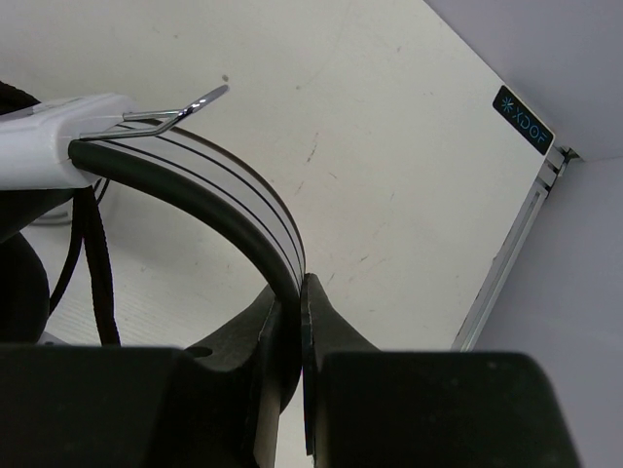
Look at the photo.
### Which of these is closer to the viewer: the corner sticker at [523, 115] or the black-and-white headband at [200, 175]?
The black-and-white headband.

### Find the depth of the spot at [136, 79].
Approx. 34.2cm.

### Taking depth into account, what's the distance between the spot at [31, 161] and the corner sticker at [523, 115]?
Approx. 54.8cm.

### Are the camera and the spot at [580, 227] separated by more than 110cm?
No.

